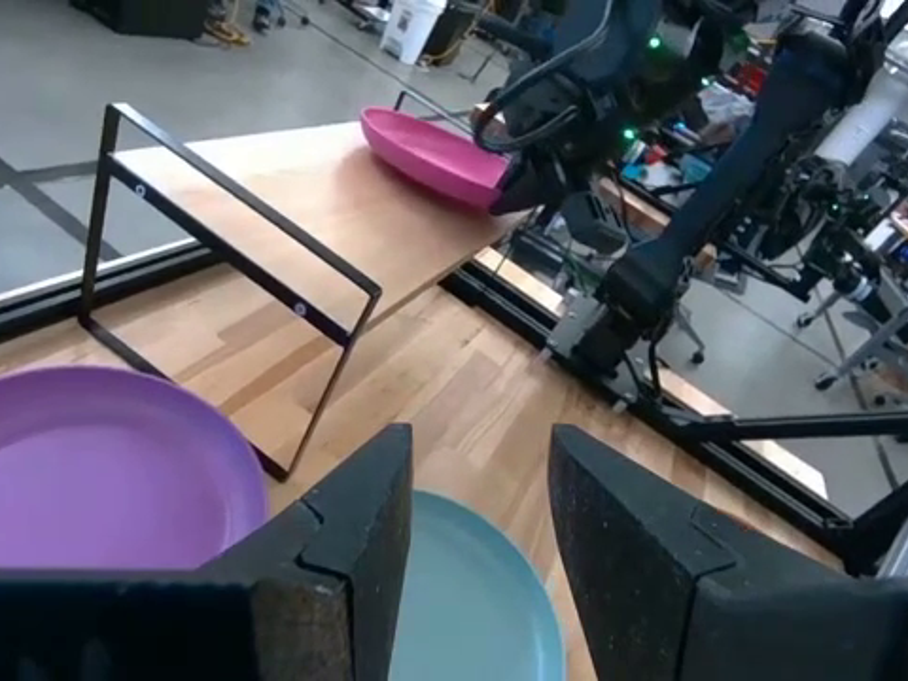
Question: Shift the hand to face the purple plate at pixel column 74, row 466: how much over and up or down? A rough figure will do.
Answer: Roughly 23cm to the left and 14cm down.

Question: What's the depth to the teal plate at pixel column 477, row 627? A rough figure will do.
Answer: 42cm or so.

Question: Compute the up-down displacement of the teal plate at pixel column 477, row 627 from the gripper's pointing axis in the gripper's frame. A rough figure will do.
Answer: Go 27cm down.

Question: Report the distance the purple plate at pixel column 74, row 466 lies ahead of the fingertips along the gripper's heading. A rough figure will do.
Answer: About 23cm.

